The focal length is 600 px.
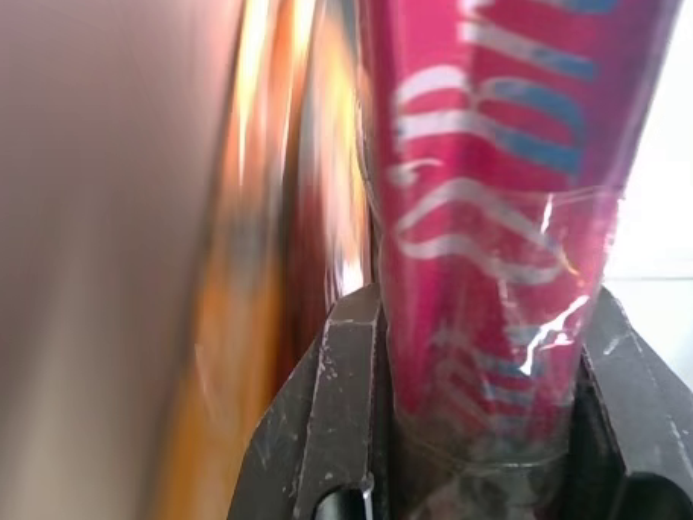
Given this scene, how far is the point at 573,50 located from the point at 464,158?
13 millimetres

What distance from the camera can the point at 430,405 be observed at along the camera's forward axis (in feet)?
0.201

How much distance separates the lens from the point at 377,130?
5.6cm

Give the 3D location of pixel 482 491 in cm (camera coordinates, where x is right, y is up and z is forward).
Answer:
(1.4, -2.5, 6.2)

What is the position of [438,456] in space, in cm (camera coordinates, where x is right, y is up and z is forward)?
(1.0, -2.1, 6.3)

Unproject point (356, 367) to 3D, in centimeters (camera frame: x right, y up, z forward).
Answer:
(0.1, -1.2, 6.7)

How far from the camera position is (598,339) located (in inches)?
2.60

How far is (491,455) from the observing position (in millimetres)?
61

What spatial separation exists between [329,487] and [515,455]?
1.9 centimetres

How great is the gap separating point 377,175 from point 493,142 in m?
0.011

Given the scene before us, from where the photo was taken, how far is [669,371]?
64 mm

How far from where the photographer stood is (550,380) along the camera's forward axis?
0.058 m

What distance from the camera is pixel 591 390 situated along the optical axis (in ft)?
0.199

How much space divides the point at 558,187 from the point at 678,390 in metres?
0.028

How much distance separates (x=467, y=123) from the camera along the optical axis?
5.3 centimetres

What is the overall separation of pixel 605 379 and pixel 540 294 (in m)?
0.015

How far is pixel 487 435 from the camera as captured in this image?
6.0 cm
